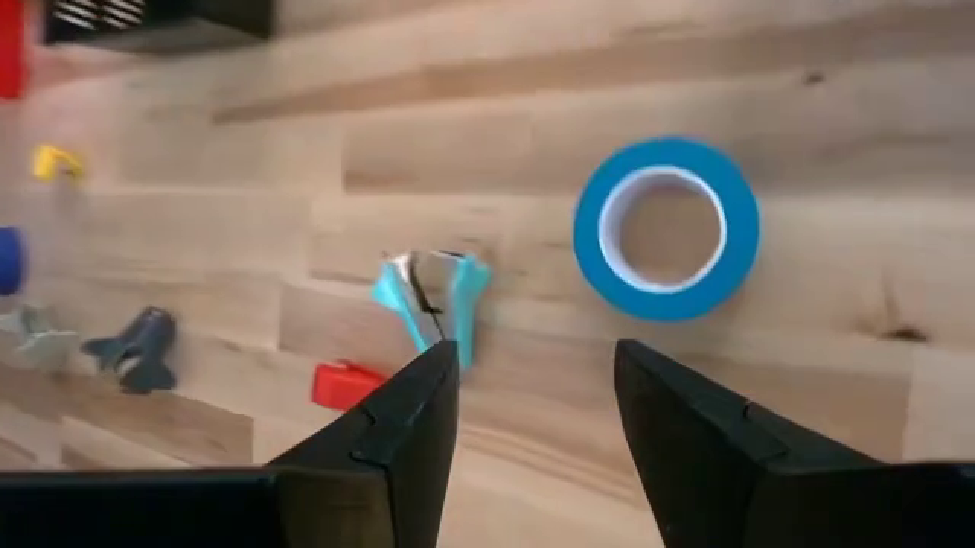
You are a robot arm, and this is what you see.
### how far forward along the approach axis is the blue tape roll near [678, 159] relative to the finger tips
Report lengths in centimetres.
7.0 cm.

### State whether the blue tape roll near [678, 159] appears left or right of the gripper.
Right.

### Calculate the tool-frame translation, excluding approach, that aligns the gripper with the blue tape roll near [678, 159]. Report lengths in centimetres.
5.0 cm to the right, 3.4 cm up.

